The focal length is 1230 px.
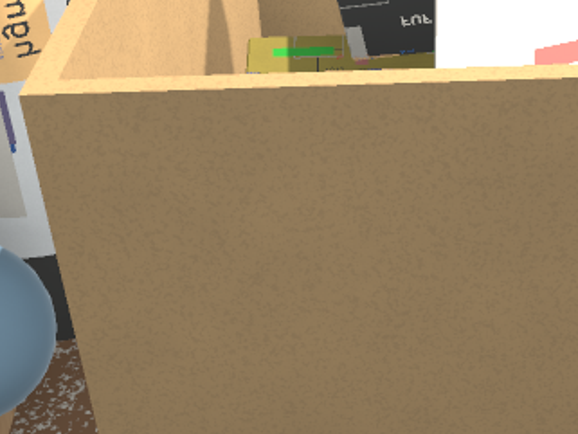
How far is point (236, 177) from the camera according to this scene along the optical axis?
299 millimetres

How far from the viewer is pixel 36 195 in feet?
1.51

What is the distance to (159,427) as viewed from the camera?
1.127ft

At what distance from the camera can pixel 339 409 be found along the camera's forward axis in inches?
13.23

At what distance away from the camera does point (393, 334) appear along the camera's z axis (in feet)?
1.05

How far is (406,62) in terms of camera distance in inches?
18.47

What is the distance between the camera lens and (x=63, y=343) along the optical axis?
49.4 cm

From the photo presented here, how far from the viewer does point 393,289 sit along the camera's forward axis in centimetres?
31.3

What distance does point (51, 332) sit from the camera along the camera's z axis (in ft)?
1.46
